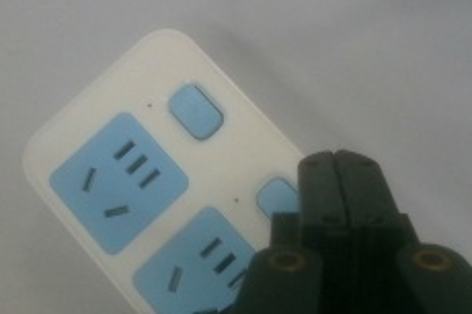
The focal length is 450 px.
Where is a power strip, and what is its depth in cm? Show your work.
Pixel: (161, 163)
Edge pixels: (90, 255), (256, 109)
Span in the image = sqrt((256 - 90)^2 + (255 - 109)^2) = 221 px
True span: about 6.9 cm
Distance from the camera = focal length * true span / span in the image = 450 * 6.9 / 221 = 14.0 cm
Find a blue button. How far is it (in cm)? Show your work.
Pixel: (193, 109)
Edge pixels: (176, 92), (214, 130)
Span in the image = sqrt((214 - 176)^2 + (130 - 92)^2) = 54 px
True span: about 1.8 cm
Distance from the camera = focal length * true span / span in the image = 450 * 1.8 / 54 = 15.0 cm
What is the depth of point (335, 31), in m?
0.18
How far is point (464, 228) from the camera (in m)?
0.16
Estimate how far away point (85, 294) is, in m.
0.17
